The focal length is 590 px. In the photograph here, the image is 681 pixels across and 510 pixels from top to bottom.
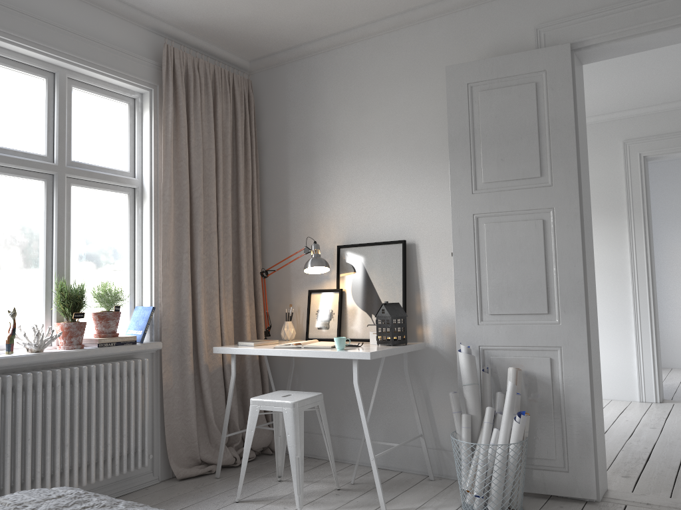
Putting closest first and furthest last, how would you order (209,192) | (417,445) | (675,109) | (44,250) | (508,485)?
1. (508,485)
2. (44,250)
3. (417,445)
4. (209,192)
5. (675,109)

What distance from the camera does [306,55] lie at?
4.09 metres

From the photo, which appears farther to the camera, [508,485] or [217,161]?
[217,161]

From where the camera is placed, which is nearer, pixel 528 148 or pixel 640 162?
pixel 528 148

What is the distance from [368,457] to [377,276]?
3.73ft

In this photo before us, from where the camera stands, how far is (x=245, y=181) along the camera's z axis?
4151 mm

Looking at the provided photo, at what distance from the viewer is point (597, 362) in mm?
3115

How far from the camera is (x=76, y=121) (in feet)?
10.9

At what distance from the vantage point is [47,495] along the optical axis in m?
1.42

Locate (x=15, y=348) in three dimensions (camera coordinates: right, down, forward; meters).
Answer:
(-1.62, 0.48, 2.94)

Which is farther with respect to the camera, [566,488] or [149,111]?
[149,111]

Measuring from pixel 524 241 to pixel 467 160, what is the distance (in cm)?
55

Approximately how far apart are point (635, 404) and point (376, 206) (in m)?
3.47

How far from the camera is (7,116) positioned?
300 centimetres

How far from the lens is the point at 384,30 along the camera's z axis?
3.75m

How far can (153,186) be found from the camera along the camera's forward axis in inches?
141

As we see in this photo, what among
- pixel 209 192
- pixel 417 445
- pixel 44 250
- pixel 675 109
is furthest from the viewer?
pixel 675 109

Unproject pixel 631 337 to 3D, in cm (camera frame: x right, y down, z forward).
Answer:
(278, 81, 563)

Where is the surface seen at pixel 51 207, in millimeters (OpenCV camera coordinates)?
(-1538, -242, 3139)

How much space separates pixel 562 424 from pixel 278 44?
117 inches

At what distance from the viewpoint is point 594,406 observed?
117 inches

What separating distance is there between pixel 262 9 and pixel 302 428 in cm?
244

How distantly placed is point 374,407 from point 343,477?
1.50 feet
